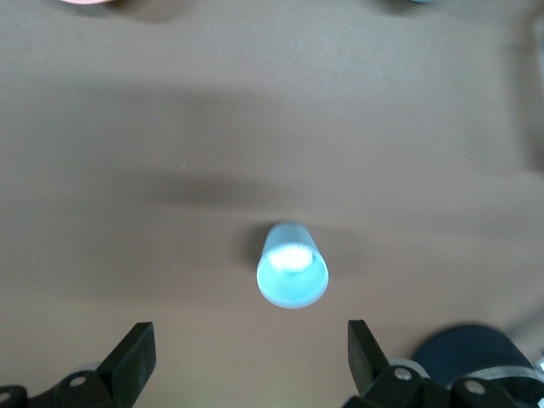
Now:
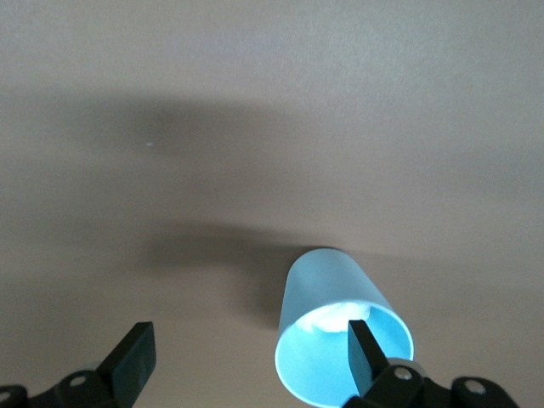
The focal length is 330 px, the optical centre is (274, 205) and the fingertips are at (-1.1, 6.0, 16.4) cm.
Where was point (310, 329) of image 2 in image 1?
[280, 271]
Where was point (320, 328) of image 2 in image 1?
[286, 270]
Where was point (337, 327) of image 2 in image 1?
[294, 266]
